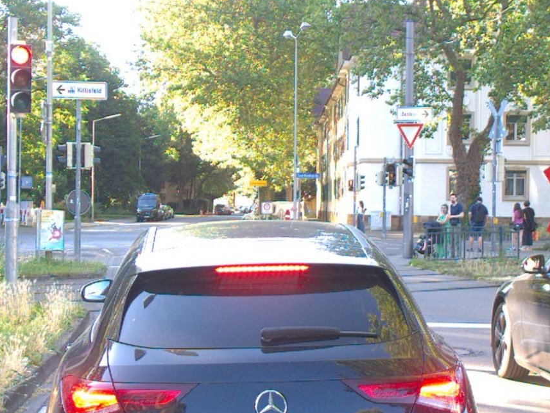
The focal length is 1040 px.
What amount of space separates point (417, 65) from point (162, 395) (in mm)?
46106

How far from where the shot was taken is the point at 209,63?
64813 mm

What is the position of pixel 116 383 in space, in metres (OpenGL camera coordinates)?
(-0.57, -0.61, -3.71)

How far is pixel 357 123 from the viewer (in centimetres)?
6366

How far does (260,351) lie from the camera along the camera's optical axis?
12.4 ft

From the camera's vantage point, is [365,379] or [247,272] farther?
[247,272]

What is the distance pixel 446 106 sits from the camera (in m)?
48.8

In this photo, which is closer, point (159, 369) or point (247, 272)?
point (159, 369)

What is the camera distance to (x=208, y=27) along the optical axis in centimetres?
6211

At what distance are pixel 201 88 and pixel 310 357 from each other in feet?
207

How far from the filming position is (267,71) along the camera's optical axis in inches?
2465

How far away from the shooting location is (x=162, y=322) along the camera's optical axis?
151 inches

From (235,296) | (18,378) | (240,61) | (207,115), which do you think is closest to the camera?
(235,296)

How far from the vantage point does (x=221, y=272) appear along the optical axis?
403 centimetres

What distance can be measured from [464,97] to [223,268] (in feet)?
184

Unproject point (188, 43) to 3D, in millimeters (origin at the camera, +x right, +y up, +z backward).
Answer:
(-5124, 9133, -61136)

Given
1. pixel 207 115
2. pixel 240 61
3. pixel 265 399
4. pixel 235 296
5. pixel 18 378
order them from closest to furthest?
pixel 265 399, pixel 235 296, pixel 18 378, pixel 240 61, pixel 207 115

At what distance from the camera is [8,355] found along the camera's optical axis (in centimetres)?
813

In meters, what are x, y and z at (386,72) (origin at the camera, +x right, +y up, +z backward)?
(5.23, 5.97, -48.64)

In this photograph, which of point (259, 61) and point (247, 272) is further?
point (259, 61)

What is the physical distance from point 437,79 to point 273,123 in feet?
54.8

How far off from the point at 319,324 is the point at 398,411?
452mm

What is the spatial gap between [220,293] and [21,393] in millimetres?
4523
